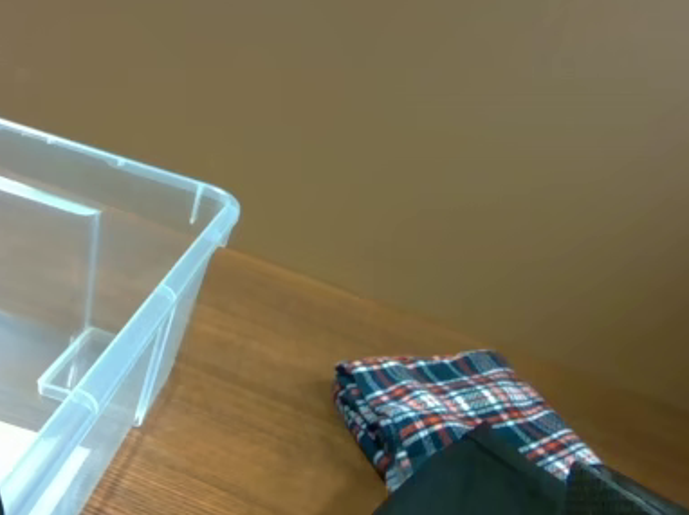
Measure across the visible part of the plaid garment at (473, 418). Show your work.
True span ≈ 15.7 cm
Edge pixels: (348, 426), (553, 413)
Span in the image = √((553 − 348)² + (426 − 413)²) = 205 px
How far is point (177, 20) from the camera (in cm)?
56.8
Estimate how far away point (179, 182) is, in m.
0.39
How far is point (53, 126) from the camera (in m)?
0.64
